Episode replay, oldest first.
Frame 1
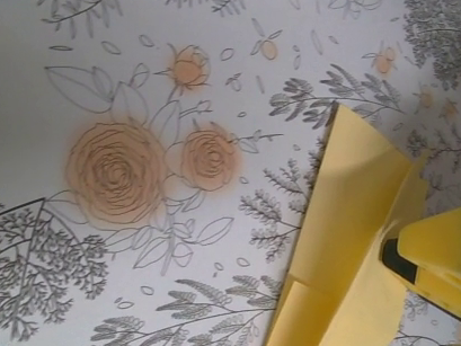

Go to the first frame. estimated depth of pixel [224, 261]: 19.1 cm
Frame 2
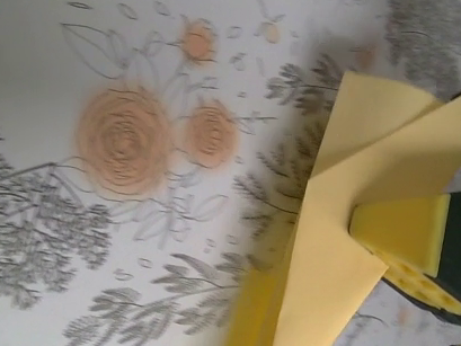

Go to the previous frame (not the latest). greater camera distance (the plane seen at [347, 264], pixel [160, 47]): the plane seen at [347, 264]
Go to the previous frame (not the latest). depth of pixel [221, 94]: 19.8 cm
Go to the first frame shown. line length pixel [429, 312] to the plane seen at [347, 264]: 8.8 cm
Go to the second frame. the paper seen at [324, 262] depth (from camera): 18.9 cm
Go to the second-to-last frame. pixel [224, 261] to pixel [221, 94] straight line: 7.4 cm
